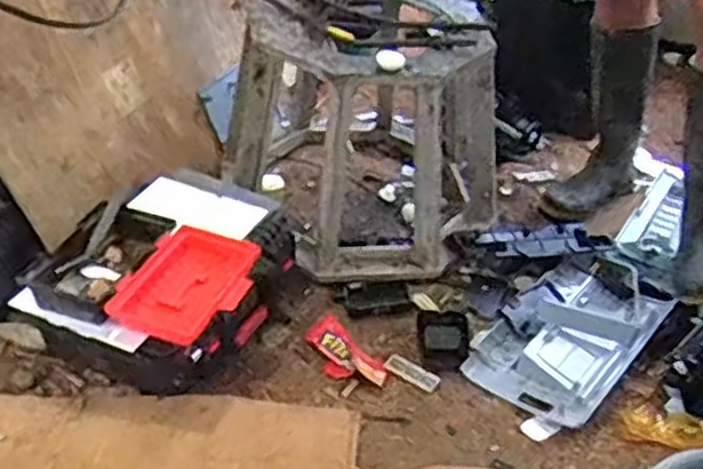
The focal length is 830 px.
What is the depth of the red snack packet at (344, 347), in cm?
127.6
